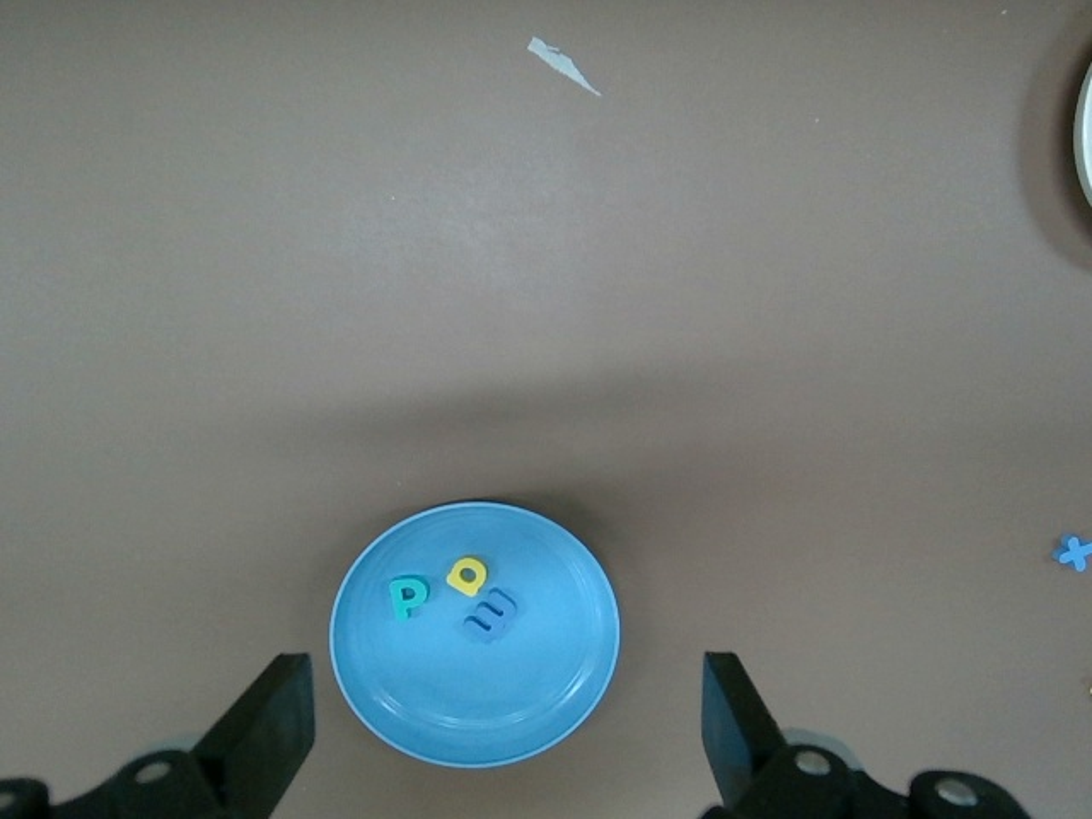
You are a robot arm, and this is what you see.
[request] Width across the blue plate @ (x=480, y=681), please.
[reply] roughly 19.7 cm
